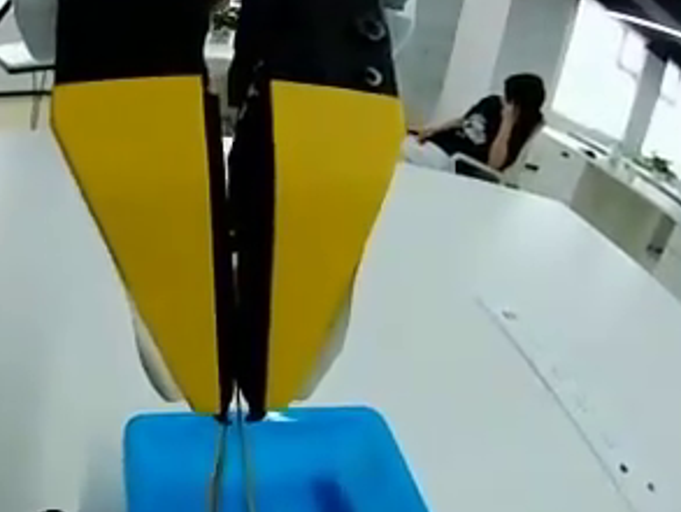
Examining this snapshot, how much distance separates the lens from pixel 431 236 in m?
0.617

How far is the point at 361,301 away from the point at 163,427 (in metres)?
0.260

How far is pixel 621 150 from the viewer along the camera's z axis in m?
4.941

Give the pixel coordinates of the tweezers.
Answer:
(247, 496)

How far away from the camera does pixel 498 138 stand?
2220mm

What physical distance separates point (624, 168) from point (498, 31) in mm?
1641

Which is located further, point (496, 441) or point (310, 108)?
point (496, 441)

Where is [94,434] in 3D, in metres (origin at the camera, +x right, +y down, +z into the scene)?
(-0.129, 0.093, 0.224)

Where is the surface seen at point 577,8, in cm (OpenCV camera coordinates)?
(246.0, -251.4, 406.1)

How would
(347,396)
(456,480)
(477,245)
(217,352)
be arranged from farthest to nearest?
(477,245), (347,396), (456,480), (217,352)

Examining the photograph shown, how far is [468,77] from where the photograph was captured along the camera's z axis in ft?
13.763

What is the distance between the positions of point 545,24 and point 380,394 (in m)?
4.634

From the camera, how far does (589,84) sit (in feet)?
14.778

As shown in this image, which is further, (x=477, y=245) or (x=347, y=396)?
(x=477, y=245)

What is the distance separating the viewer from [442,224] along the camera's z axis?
0.667 meters

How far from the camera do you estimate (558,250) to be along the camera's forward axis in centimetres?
75.5

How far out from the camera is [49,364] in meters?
0.257

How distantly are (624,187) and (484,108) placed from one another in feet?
3.834
